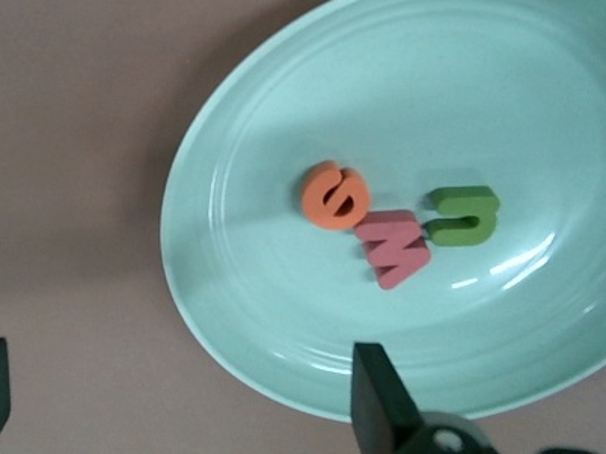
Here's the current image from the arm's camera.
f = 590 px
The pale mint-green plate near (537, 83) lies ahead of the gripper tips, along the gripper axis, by 4.4 centimeters.
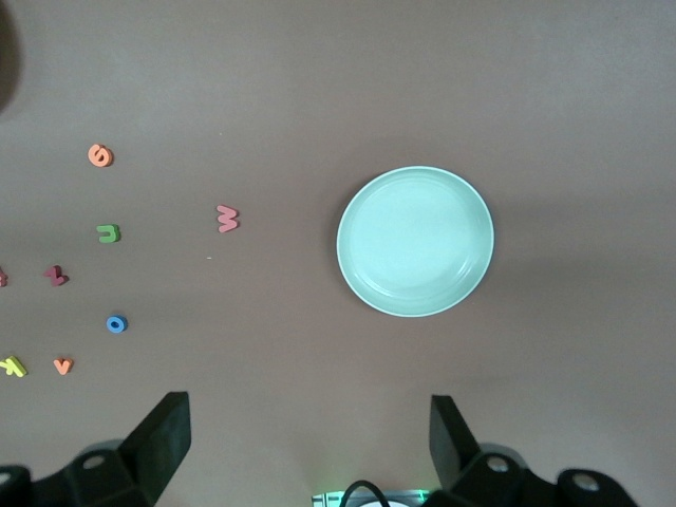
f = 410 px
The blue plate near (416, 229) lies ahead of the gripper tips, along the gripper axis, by 37.4 centimeters.
